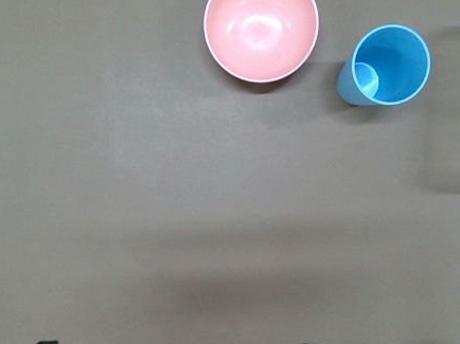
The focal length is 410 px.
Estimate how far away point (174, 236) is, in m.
0.562
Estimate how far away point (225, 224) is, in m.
0.560
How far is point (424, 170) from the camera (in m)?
0.547
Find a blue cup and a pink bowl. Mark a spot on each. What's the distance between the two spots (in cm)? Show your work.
Blue cup: at (388, 66), depth ≈ 50.2 cm
Pink bowl: at (261, 22), depth ≈ 52.1 cm
Offset in the image plane ≈ 16.6 cm
Depth offset = 52.1 - 50.2 = 1.9 cm
Total distance = sqrt(offset in the image plane^2 + depth offset^2) = sqrt(16.6^2 + 1.9^2) = 16.7 cm
